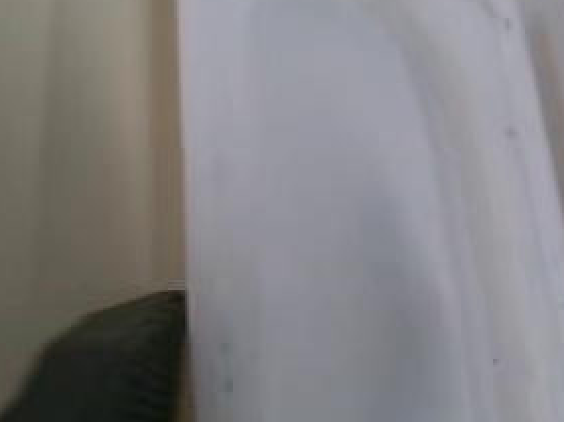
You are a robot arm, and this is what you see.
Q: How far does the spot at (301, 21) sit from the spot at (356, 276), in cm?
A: They're about 4.7 cm apart.
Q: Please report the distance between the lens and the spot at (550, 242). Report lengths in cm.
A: Somewhere near 16.8 cm.
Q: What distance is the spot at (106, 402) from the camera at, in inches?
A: It's 2.8 in away.
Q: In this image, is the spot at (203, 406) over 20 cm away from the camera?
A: No.
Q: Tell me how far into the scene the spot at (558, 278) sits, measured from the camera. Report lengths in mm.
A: About 167 mm.
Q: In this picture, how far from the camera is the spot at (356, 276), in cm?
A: Roughly 13.0 cm from the viewpoint.
